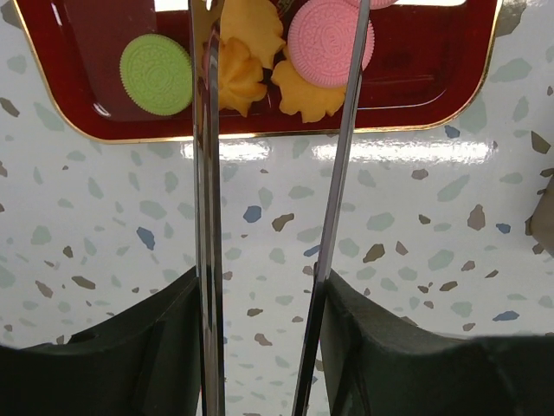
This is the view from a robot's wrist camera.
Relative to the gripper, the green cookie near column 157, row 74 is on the left.
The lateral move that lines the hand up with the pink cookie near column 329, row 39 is 3.2 centimeters right.
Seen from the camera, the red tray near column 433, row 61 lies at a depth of 18.5 centimeters.
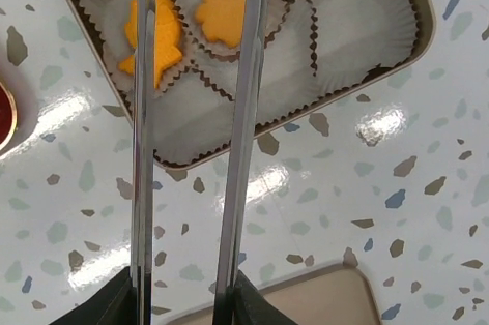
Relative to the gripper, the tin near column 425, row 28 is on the right.
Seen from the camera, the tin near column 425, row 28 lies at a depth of 23.7 centimeters.
